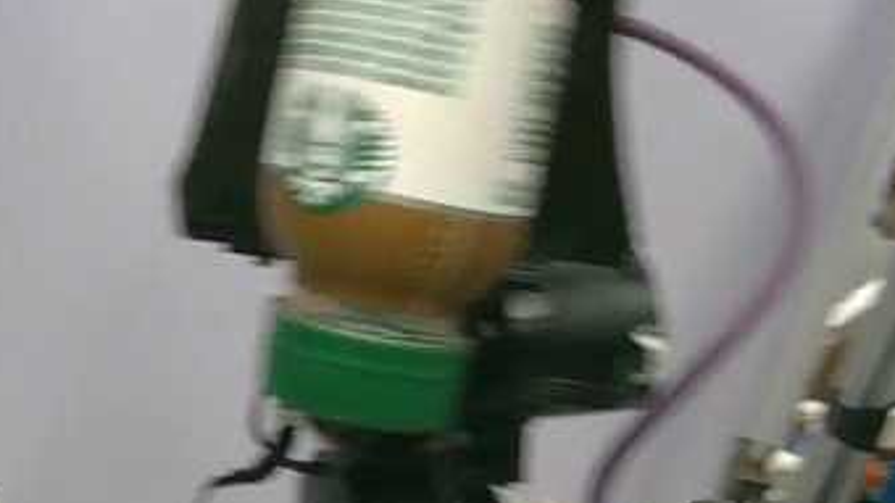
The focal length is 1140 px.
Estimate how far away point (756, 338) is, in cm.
78.1
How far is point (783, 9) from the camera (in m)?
0.707
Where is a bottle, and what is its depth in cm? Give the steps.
Position in the image: (433, 17)
Edge pixels: (286, 46), (557, 98)
Size in the image = sqrt((557 - 286)^2 + (98 - 46)^2) = 276 px
Physical size ≈ 5.1 cm
Depth = focal length * physical size / size in the image = 1140 * 5.1 / 276 = 21.1 cm
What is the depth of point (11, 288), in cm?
72.0
